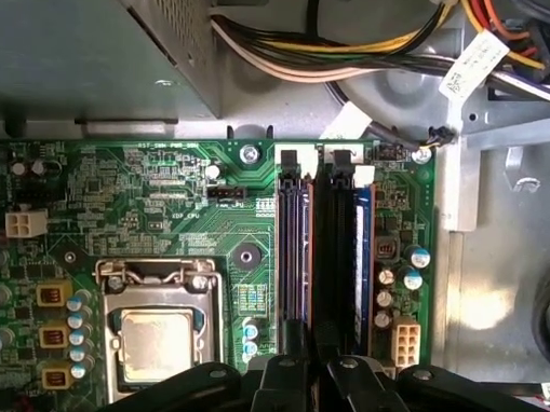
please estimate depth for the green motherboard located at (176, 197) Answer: Approx. 18 cm.
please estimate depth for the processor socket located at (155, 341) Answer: Approx. 18 cm.
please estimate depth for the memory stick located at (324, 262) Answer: Approx. 17 cm.
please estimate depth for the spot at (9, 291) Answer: Approx. 18 cm.
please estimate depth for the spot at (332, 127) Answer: Approx. 18 cm.
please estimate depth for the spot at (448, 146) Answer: Approx. 19 cm.
